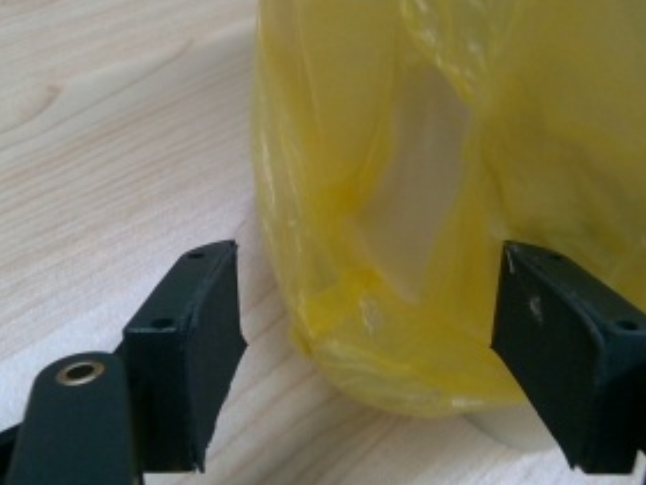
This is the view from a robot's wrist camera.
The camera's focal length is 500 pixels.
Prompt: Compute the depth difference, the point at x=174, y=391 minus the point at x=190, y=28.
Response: Approximately -0.164 metres.

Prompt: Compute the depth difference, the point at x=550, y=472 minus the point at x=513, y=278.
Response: Approximately 0.055 metres.

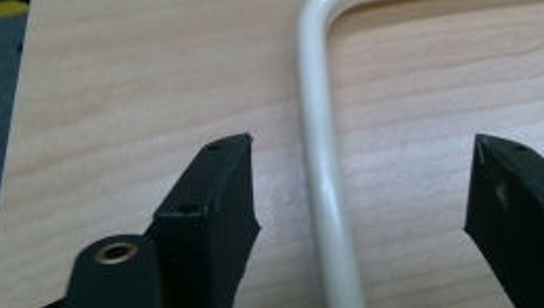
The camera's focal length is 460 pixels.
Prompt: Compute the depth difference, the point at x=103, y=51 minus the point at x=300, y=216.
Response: Approximately 0.037 metres.

